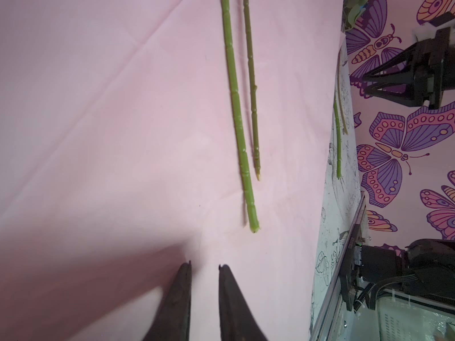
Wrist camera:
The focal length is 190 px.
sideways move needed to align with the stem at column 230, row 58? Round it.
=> Roughly 2 centimeters to the right.
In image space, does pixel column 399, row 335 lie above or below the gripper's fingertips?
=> Pixel column 399, row 335 appears below the gripper's fingertips in the photo.
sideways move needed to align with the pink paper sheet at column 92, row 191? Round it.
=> Roughly 4 centimeters to the left.
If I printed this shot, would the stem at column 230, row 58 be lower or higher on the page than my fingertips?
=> In the shot, the stem at column 230, row 58 appears higher than the fingertips.
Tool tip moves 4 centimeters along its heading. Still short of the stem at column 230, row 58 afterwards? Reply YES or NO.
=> YES
